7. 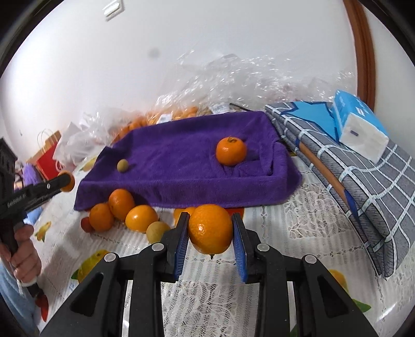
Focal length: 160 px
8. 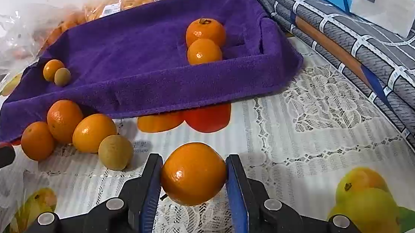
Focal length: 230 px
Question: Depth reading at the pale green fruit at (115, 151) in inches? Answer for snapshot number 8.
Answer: I'd say 6 inches.

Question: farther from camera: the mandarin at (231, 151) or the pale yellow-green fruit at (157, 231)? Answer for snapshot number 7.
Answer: The mandarin is deeper.

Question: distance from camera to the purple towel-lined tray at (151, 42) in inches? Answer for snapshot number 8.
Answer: It's 12 inches away.

